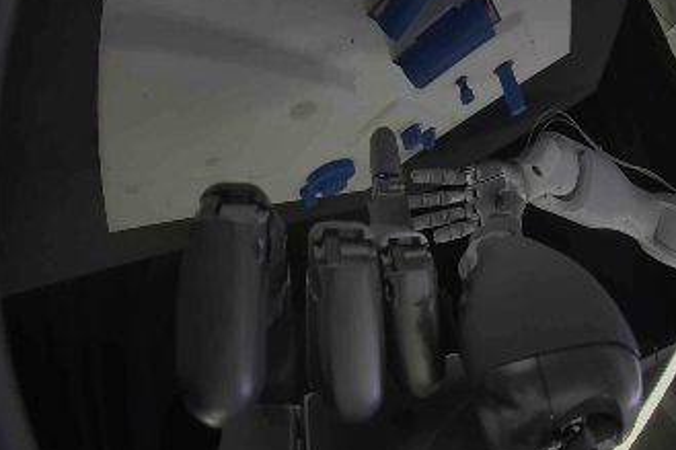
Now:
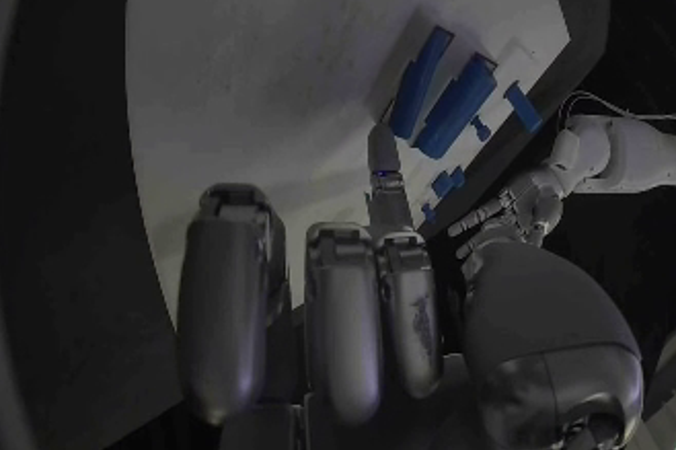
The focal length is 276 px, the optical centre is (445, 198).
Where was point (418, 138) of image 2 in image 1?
[403, 53]
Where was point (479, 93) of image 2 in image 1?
[476, 36]
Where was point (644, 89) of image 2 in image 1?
[622, 143]
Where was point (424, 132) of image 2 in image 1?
[411, 49]
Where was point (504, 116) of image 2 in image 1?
[490, 96]
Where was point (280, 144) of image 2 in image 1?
out of view
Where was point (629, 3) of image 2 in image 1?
[629, 59]
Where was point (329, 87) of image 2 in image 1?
out of view
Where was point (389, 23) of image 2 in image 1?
out of view
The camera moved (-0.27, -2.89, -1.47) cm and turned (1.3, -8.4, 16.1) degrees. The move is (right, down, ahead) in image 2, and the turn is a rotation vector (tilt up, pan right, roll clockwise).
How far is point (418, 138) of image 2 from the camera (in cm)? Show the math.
Same point in image 1: (403, 53)
Lens distortion: too large to triangulate
Depth by eye ≈ 18.5 cm
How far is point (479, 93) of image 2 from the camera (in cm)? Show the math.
Same point in image 1: (476, 36)
Lens distortion: too large to triangulate
Depth by eye ≈ 16.6 cm
